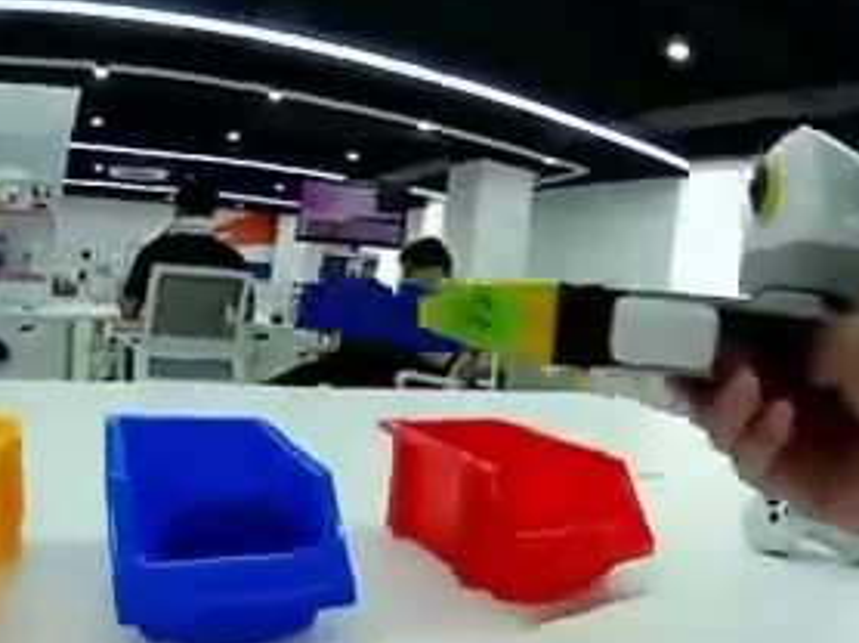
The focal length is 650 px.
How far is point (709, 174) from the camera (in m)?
5.42
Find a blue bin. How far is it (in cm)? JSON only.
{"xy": [227, 527], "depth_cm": 39.8}
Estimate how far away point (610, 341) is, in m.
0.20
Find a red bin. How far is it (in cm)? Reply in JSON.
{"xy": [514, 536], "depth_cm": 36.2}
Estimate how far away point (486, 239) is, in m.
6.03
